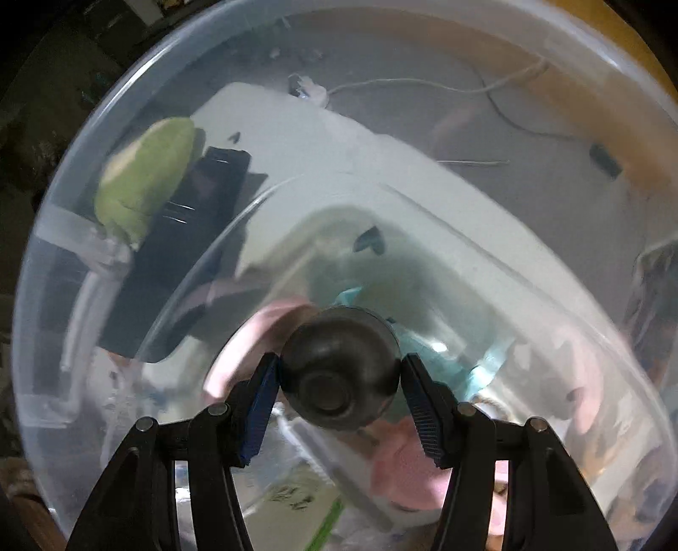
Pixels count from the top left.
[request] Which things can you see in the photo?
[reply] There is a dark rounded object, black gripper fingers, clear plastic containers, a green soft-looking item, a dark flat rectangular item, pink items, a teal item and some thin cords.
[request] How far from the camera would you say the spot at pixel (532, 276) is? No need to be exact.
[reply] 20 cm, roughly.
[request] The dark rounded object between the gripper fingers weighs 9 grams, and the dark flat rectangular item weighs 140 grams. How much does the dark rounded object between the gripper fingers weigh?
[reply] It weighs 9 grams.
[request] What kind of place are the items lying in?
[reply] They are in what looks like a large, clear plastic tub with a rounded rim.
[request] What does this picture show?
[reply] A gripper with two black fingers holds a dark, rounded object above a clear plastic container with assorted small items in and around it.
